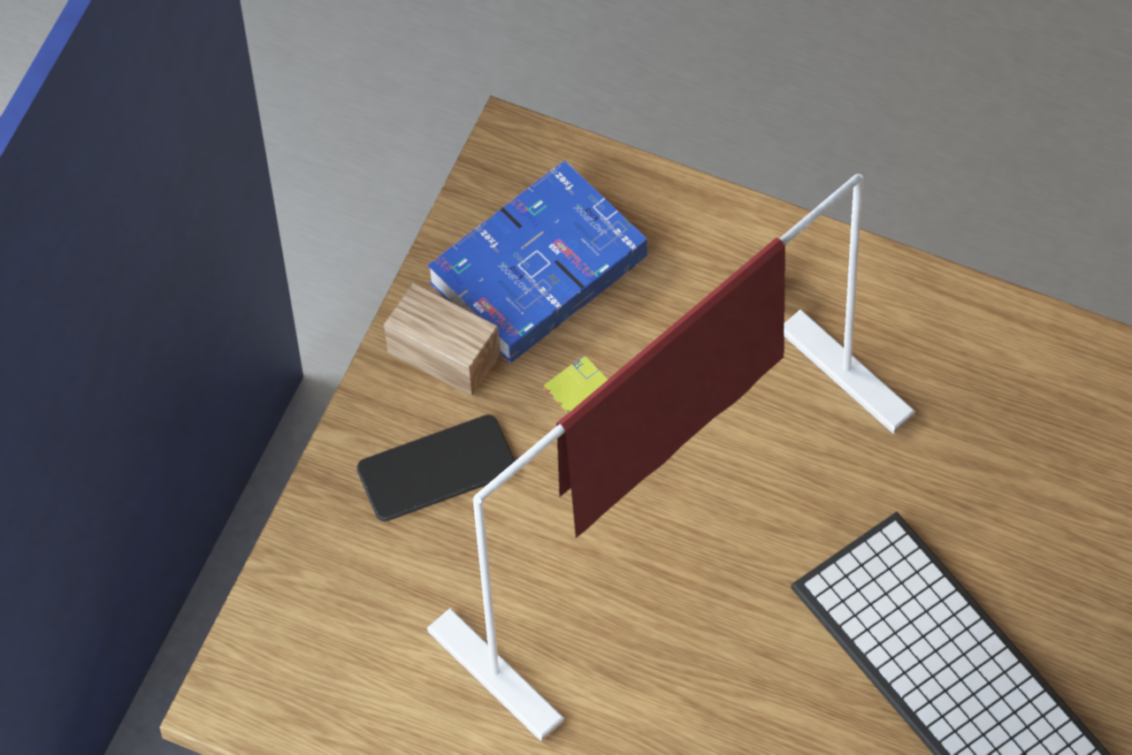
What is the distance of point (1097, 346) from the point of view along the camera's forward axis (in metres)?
4.322

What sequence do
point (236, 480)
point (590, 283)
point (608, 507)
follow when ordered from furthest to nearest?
1. point (236, 480)
2. point (590, 283)
3. point (608, 507)

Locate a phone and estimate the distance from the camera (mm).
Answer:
(435,468), 4268 mm

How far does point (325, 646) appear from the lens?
418.8cm

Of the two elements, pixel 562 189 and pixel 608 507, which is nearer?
pixel 608 507

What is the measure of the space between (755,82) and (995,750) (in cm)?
155.5

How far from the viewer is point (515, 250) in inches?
171.31

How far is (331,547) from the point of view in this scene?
423.9 cm

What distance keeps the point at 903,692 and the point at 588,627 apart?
31.0 cm

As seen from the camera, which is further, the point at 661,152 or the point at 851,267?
the point at 661,152

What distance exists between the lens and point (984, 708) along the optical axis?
162.32 inches

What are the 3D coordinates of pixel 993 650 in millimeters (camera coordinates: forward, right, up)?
(4148, 408, -260)

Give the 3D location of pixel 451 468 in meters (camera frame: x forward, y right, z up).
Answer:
(4.267, -0.112, -0.089)

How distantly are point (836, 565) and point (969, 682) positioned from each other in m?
0.177

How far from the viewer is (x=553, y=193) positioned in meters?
4.382

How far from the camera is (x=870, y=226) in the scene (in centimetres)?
536.4

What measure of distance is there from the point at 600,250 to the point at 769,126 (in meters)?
1.126

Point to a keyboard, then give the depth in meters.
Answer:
(936, 651), 4.153 meters

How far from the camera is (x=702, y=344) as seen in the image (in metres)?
3.959
